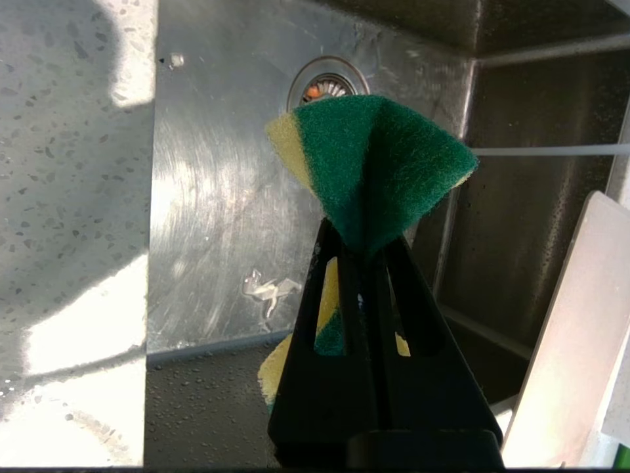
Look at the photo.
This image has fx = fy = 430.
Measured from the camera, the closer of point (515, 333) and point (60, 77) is point (60, 77).
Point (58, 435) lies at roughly 17.7 centimetres from the camera.
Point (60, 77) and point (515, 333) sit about 56.9 centimetres from each other.
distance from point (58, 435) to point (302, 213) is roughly 35.1 centimetres
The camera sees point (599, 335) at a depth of 51.3 centimetres.
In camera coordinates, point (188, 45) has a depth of 39.3 centimetres.
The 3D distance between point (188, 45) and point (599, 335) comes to 56.5 centimetres.
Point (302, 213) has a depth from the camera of 49.8 centimetres.
